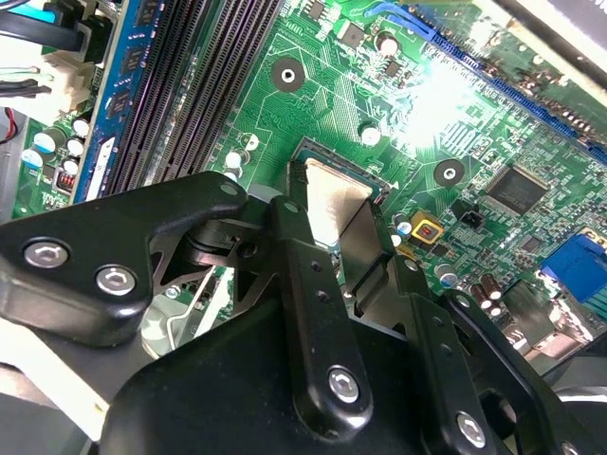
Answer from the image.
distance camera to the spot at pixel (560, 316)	16.5 centimeters.
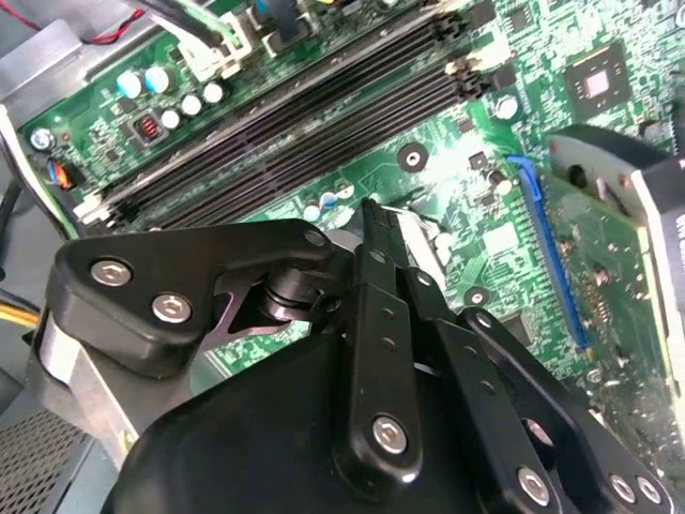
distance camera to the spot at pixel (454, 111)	15.8 centimeters.
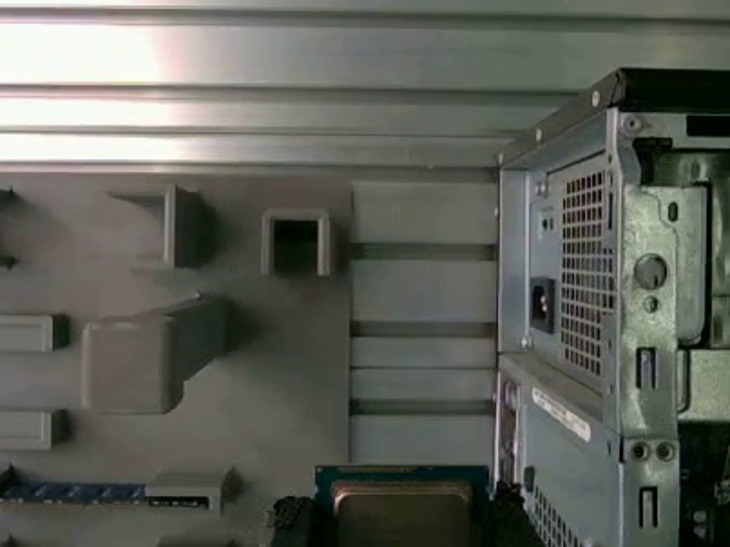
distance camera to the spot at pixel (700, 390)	21.2 centimeters.
